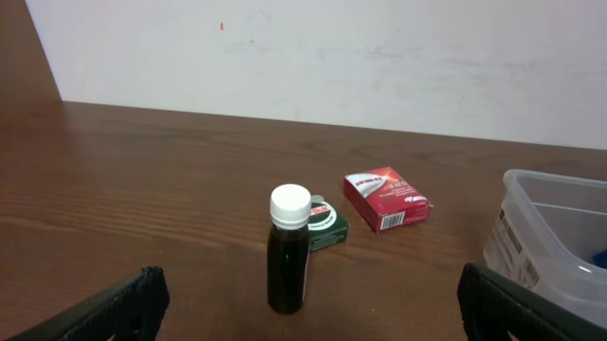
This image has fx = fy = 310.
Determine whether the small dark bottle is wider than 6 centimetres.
no
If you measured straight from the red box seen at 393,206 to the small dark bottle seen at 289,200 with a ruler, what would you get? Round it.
Close to 17 centimetres.
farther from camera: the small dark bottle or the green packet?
The green packet, it's more distant.
